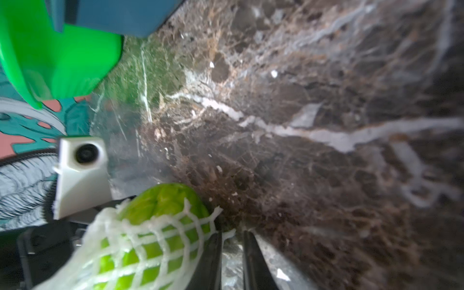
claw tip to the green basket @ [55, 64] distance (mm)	246
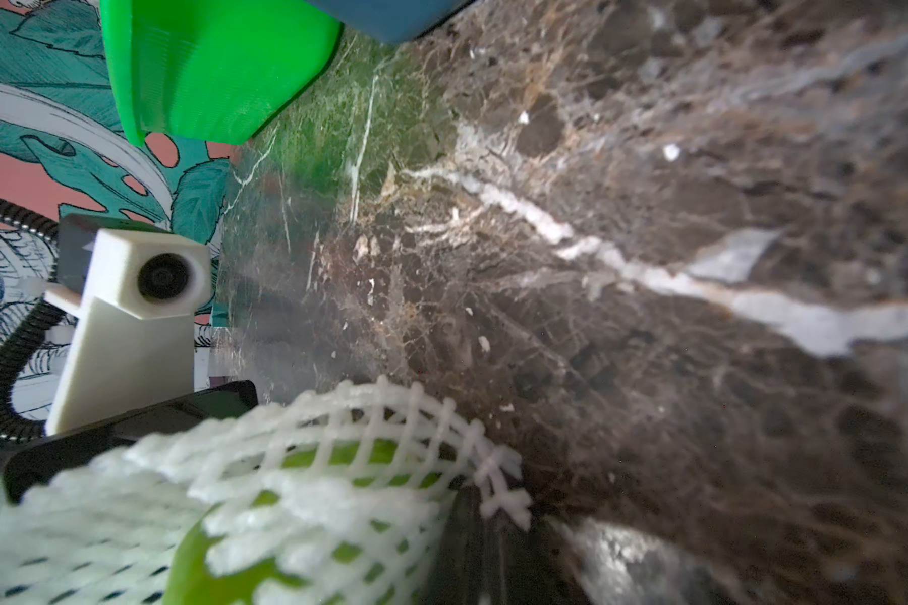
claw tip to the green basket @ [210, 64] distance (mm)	274
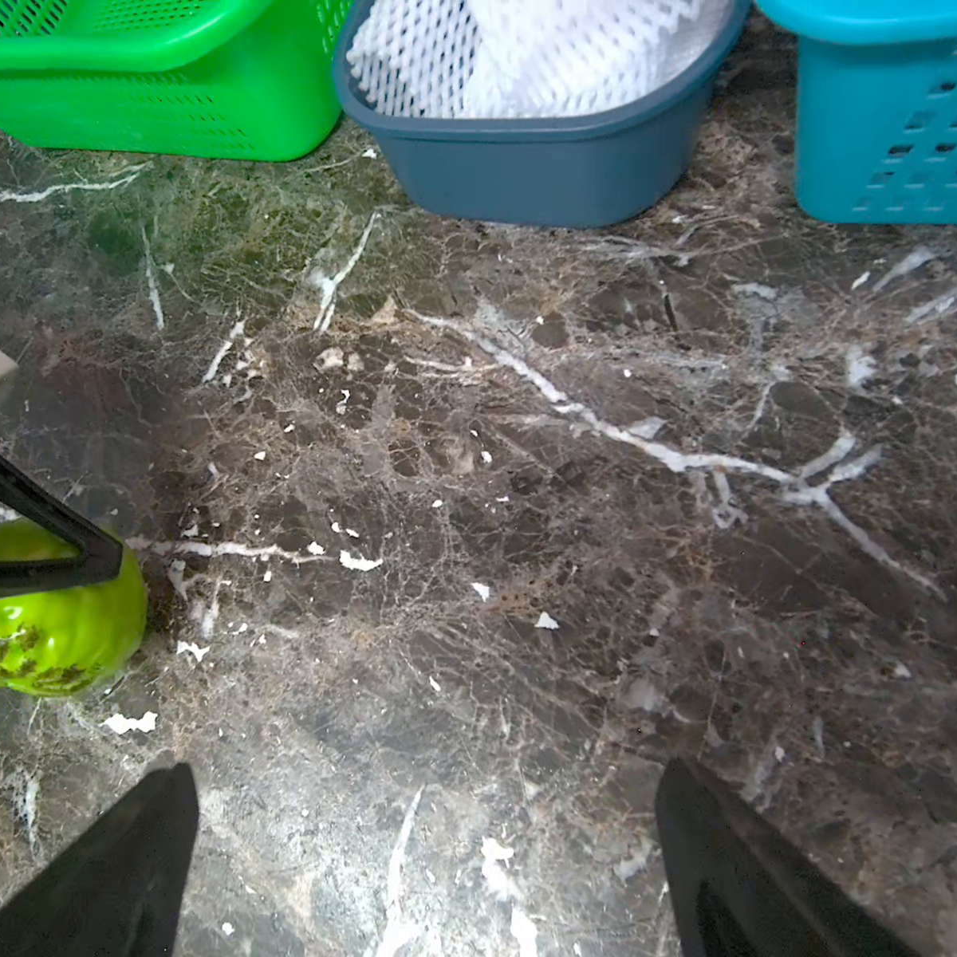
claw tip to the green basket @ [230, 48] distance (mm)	292
